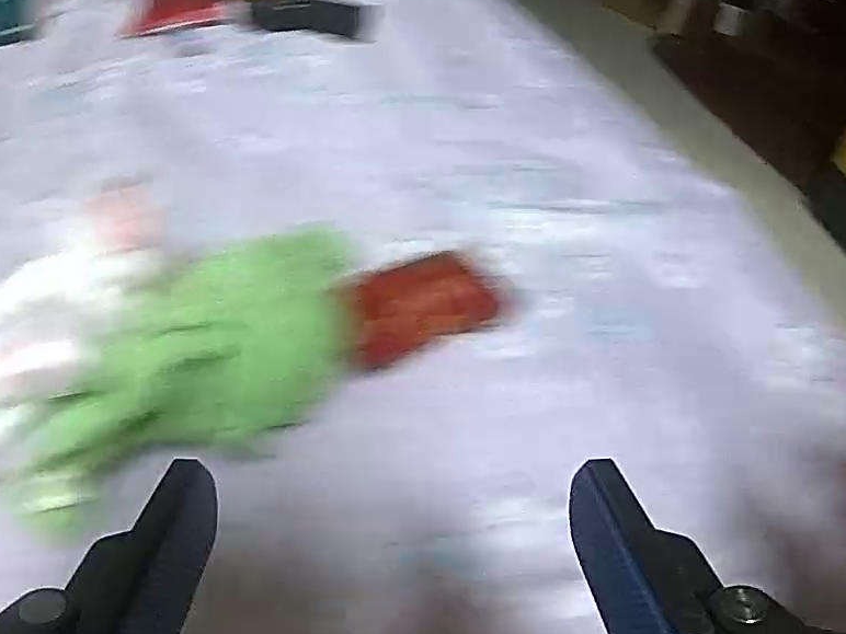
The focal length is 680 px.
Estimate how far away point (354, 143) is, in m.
0.40
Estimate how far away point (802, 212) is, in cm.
196.5
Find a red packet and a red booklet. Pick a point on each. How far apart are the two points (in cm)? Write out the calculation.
Red packet: at (427, 304), depth ≈ 25.6 cm
Red booklet: at (181, 7), depth ≈ 54.2 cm
Difference across the image ≈ 33.1 cm
Depth difference = 54.2 − 25.6 = 28.6 cm
Distance = √(difference across the image² + depth difference²) = √(33.1² + 28.6²) = 43.7 cm
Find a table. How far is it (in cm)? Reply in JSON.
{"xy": [510, 138], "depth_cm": 42.3}
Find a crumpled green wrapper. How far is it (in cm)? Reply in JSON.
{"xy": [225, 352], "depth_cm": 20.6}
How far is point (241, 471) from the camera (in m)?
0.22
